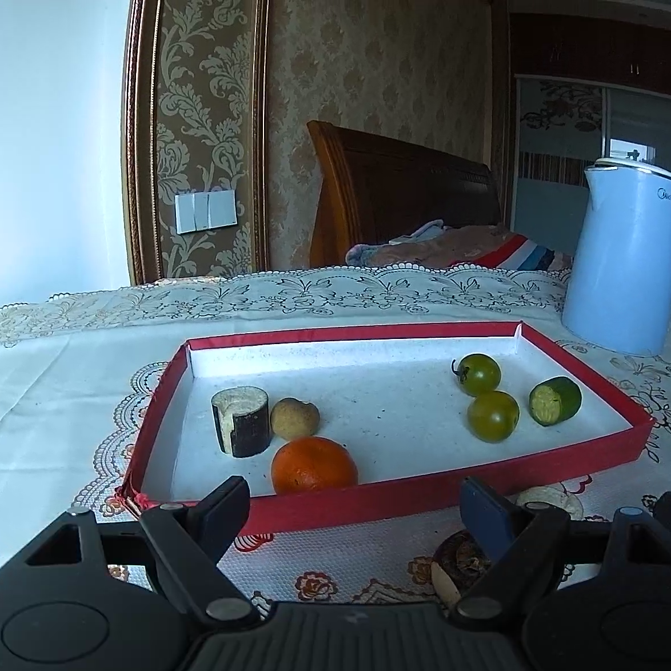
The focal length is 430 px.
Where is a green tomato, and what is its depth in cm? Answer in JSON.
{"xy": [491, 414], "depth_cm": 25.7}
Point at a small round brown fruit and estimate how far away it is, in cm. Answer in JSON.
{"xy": [295, 419], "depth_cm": 25.8}
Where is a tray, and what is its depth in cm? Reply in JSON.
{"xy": [383, 388], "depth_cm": 33.3}
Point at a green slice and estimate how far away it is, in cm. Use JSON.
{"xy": [555, 400], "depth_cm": 27.7}
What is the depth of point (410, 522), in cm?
20.8
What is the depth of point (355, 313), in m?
0.494
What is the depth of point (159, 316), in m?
0.482
